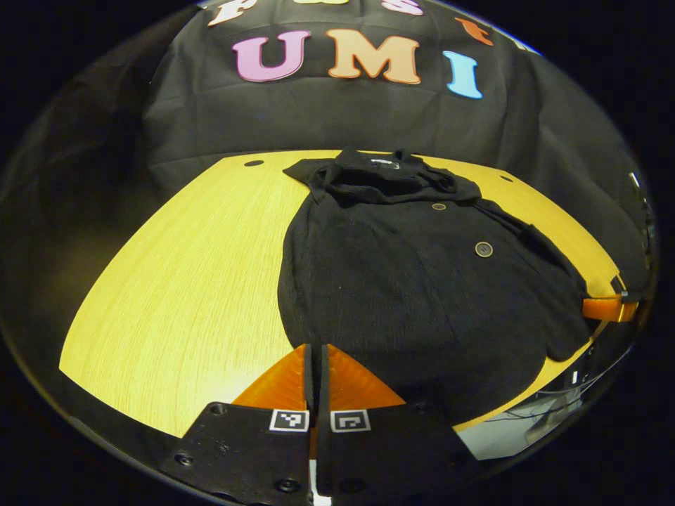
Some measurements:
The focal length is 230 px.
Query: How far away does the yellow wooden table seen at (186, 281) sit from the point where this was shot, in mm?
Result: 182
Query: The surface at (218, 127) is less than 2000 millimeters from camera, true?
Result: yes
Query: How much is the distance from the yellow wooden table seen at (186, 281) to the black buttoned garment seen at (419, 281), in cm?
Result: 22.1
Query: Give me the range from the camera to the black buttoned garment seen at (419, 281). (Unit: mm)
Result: 186
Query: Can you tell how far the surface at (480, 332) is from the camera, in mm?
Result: 140
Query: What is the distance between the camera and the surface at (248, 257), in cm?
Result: 21.6
